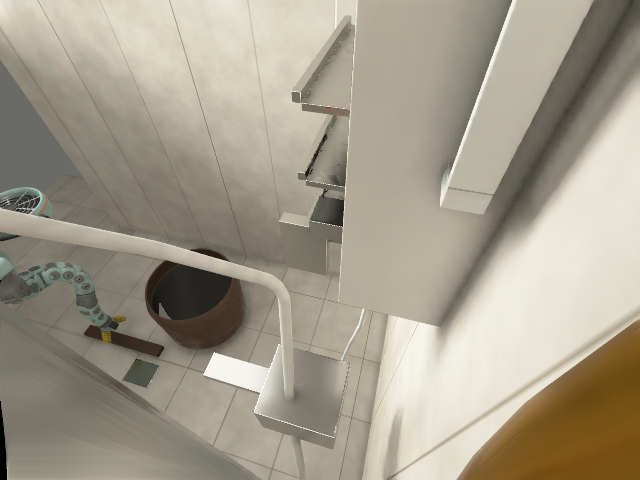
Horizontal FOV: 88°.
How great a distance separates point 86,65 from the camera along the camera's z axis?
146.6 cm

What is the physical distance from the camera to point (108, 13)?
49.62 inches

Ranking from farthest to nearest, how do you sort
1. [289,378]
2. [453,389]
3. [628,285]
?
[289,378], [453,389], [628,285]

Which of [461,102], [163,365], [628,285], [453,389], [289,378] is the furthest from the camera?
[163,365]

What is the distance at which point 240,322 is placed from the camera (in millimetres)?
1904

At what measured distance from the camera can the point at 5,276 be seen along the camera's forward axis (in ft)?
3.866

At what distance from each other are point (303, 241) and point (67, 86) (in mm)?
1505

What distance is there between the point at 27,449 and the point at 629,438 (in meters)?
0.110

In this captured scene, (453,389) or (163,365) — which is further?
(163,365)

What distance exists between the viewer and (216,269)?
49.6 cm

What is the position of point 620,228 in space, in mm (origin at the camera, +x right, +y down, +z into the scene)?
(160, -6, 177)

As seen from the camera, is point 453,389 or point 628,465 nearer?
point 628,465

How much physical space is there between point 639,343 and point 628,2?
0.813 feet

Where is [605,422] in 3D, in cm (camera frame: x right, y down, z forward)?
(7.0, 4.5, 8.2)

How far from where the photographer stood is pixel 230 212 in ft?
6.456

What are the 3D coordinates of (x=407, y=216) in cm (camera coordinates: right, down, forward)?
(10.3, -2.8, 38.9)

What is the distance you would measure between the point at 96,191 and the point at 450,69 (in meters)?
2.504

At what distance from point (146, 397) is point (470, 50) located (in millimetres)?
1992

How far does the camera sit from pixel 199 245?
7.676 ft

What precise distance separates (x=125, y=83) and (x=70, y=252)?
1.438m

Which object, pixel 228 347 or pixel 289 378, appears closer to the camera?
pixel 289 378

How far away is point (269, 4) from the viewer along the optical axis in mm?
1088

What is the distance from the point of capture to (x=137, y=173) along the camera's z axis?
1.934 m
